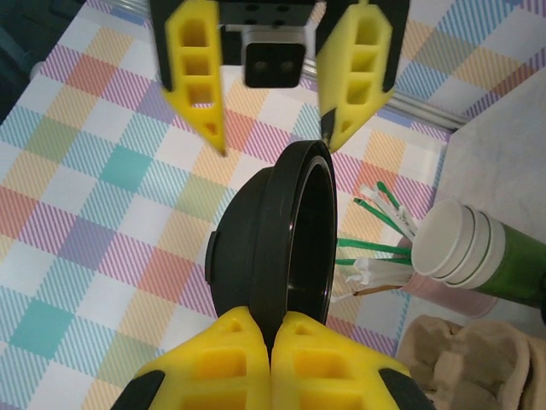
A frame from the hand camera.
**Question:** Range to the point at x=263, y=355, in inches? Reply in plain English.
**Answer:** That's 2.7 inches.

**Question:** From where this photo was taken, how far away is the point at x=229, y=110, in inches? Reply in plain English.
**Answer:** That's 30.8 inches.

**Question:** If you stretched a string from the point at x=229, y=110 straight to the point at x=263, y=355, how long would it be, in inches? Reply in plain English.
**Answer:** approx 30.0 inches

